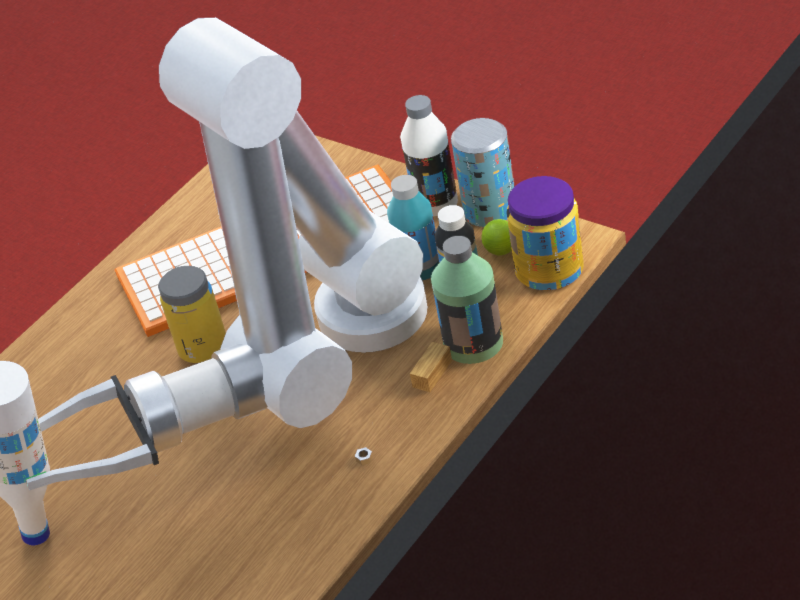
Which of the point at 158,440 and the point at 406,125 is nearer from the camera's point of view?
the point at 158,440

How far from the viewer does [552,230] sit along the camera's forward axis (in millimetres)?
1918

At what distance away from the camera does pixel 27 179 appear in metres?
3.831

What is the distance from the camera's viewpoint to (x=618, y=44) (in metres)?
3.865

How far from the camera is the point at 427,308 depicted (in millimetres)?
1994

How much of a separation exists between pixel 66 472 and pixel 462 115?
217.1cm

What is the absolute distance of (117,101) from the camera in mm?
4003

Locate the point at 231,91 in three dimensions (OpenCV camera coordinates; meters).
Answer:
(-0.160, -0.198, 1.632)

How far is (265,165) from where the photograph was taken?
1.703 meters

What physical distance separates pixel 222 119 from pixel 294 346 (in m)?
0.268

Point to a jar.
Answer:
(191,313)

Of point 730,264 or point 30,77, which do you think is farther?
point 30,77

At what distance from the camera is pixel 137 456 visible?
173.0cm

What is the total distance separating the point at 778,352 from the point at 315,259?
1.804 feet

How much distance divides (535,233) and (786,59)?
1.695 feet

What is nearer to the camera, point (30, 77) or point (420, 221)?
point (420, 221)

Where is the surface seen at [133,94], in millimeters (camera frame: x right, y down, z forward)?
(-621, -479, 4015)

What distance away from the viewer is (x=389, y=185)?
2.150 metres
